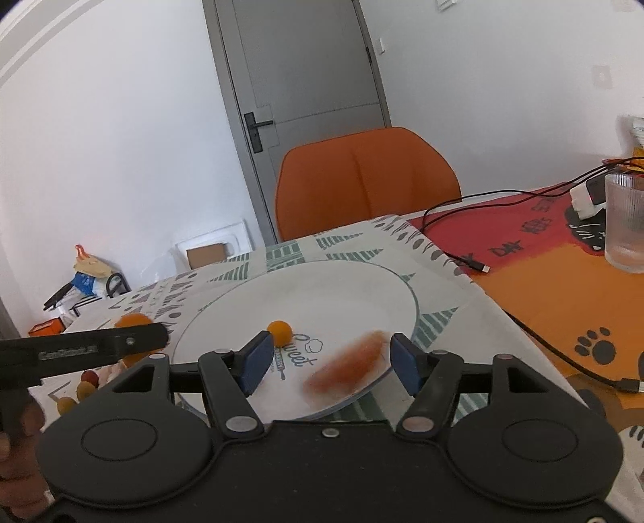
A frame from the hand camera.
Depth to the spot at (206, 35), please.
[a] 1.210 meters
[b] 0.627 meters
a
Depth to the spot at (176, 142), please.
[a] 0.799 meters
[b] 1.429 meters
b
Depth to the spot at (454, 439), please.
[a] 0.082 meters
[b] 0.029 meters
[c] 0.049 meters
c
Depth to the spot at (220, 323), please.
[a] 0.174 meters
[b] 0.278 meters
b
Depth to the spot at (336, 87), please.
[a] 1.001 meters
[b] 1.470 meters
b
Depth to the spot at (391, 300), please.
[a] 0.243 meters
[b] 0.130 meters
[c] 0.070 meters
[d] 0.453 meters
a
